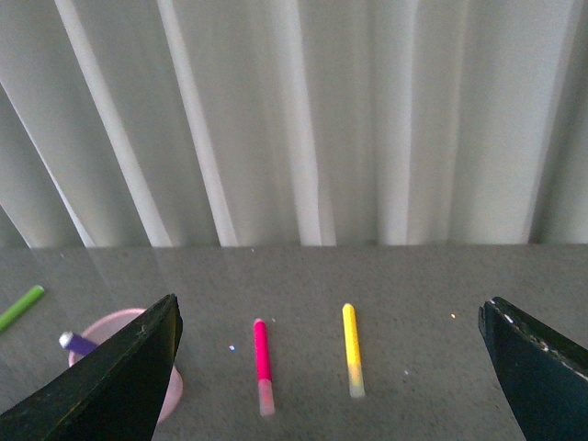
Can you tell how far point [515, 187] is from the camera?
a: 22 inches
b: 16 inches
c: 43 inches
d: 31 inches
a
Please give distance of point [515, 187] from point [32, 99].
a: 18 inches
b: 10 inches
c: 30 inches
c
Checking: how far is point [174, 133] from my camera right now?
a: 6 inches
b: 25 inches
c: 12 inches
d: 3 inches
b
